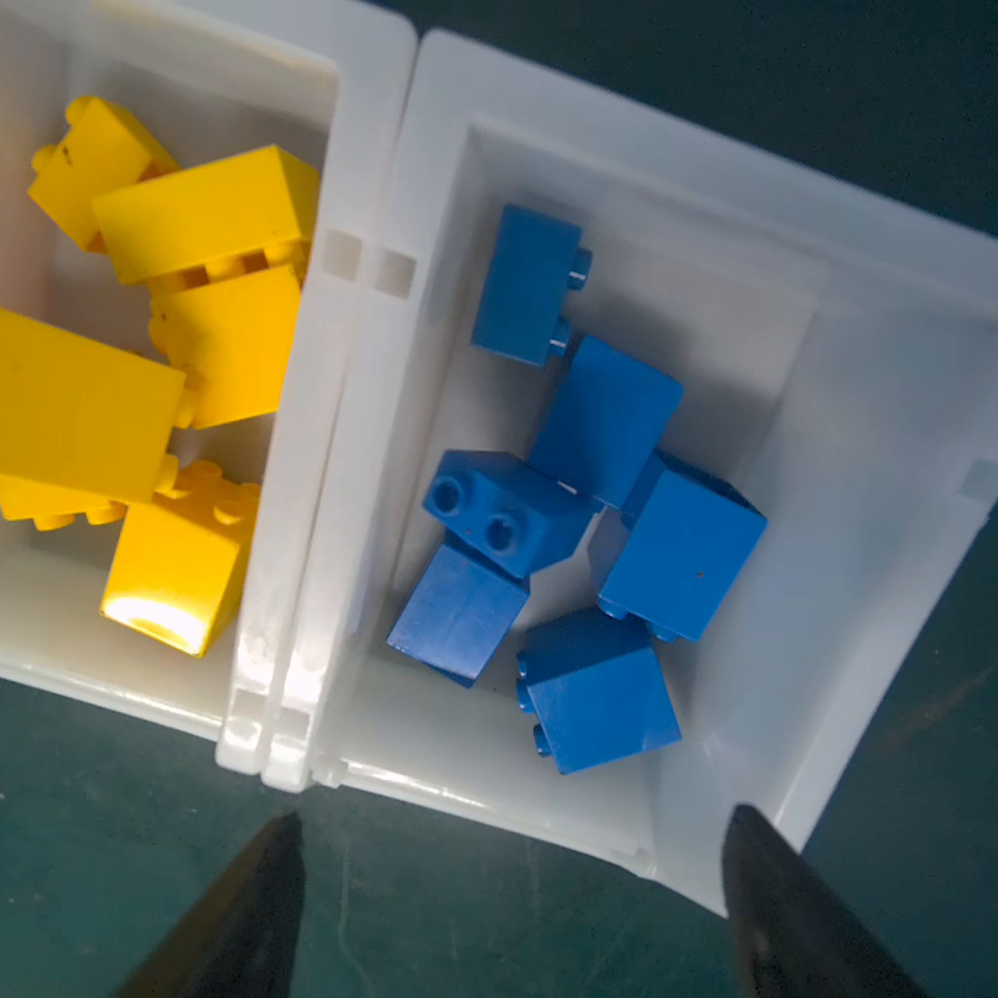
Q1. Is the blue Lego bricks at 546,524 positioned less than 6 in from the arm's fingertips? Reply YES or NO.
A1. YES.

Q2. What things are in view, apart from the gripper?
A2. Yellow bricks, blue bricks, white bins, a dark surface

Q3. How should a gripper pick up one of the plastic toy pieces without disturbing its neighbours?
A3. Grip it by two opposite flat sides and lift it straight up.

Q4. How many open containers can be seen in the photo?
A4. Two containers

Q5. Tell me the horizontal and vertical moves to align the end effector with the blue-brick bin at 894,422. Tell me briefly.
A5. It needs 3.4 in to the right and 1.7 in up.

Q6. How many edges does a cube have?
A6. A cube has twelve edges.

